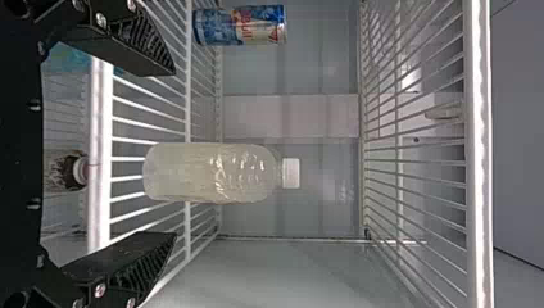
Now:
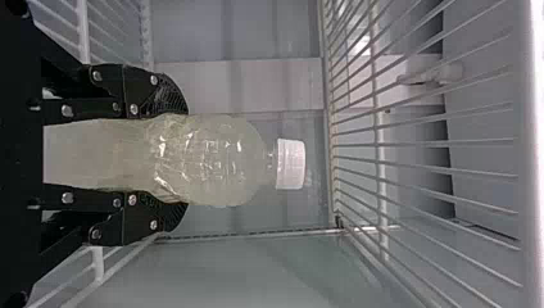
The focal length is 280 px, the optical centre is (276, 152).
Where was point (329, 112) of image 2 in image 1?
[362, 140]
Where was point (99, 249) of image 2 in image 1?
[188, 237]
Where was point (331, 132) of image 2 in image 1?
[364, 157]
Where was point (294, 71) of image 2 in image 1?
[334, 105]
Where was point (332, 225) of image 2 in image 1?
[362, 236]
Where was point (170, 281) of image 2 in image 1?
[233, 266]
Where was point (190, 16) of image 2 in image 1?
[252, 58]
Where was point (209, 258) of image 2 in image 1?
[260, 253]
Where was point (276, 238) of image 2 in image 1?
[313, 242]
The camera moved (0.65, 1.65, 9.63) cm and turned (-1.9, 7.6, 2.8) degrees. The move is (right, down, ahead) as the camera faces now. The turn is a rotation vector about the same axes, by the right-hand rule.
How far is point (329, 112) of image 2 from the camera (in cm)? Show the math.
In image 1: (362, 140)
Lens distortion: small
Without the rotation = (362, 140) rotated by (1.9, -7.6, -2.8) degrees = (322, 128)
Parallax in y = 128 - 112 = 16 px
Pixels from centre = 128 - 152 = -24 px
Depth = (focal length * move down - pixels from centre * move ahead) / parallax = (280 * 1.65 - (-24) * 9.63) / 16 = (462 - (-231.12)) / 16 = 693.12 / 16 = 43.3 cm
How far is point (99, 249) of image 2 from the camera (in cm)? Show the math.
In image 1: (188, 237)
Lens distortion: small
Without the rotation = (188, 237) rotated by (1.9, -7.6, -2.8) degrees = (151, 236)
Parallax in x = 151 - 99 = 52 px
Pixels from centre = 151 - 276 = -125 px
Depth = (focal length * move right - pixels from centre * move ahead) / parallax = (280 * 0.65 - (-125) * 9.63) / 52 = (182 - (-1203.75)) / 52 = 1385.75 / 52 = 26.6 cm
